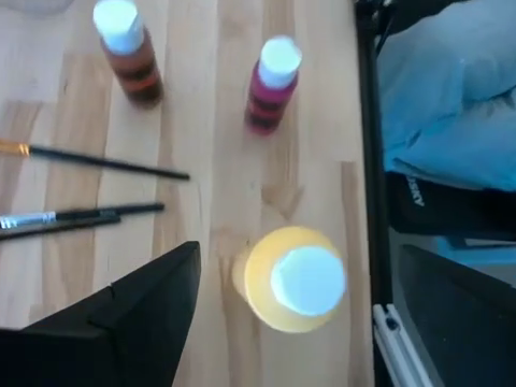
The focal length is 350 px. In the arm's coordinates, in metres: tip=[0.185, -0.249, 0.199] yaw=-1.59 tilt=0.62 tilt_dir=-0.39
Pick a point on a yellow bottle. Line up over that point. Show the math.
Yellow bottle: pixel (291, 282)
Spot straight below the gripper: (281, 260)
Offset right in the image ≈ 0.004 m
Offset up in the image ≈ -0.008 m
Image right, in the arm's axes = (cos(yaw), sin(yaw)) = (cos(-1.59), sin(-1.59)) = (-0.019, -1.000)
Image up, in the arm's axes = (-sin(yaw), cos(yaw)) = (1.000, -0.019)
Move = offset right × image right + offset up × image up = 0.004 × (-0.019, -1.000) + (-0.008) × (1.000, -0.019) = (-0.008, -0.004) m
New position = tip + move = (0.185, -0.249) + (-0.008, -0.004) = (0.177, -0.253) m
Distance to move = √((-0.008)² + (-0.004)²) = 0.009 m
Lined up to begin with (within 0.02 m)? 0.009 < 0.02, so yes
